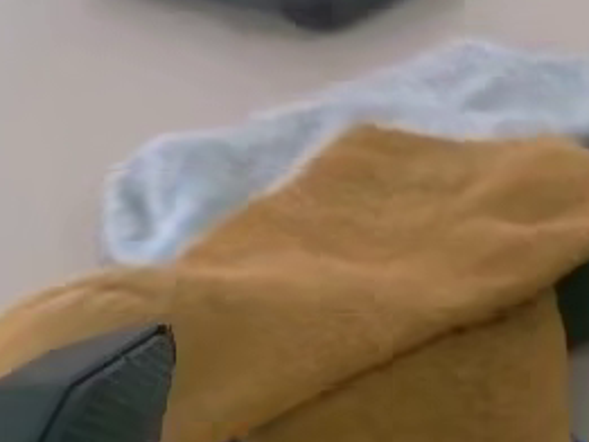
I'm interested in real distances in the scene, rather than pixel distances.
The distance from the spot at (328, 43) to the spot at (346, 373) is 23.8 cm.
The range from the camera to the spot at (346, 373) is 19.0 cm.
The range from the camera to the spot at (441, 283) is 21.3 cm.
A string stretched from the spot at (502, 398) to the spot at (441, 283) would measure 3.4 cm.
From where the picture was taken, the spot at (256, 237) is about 23.7 cm away.
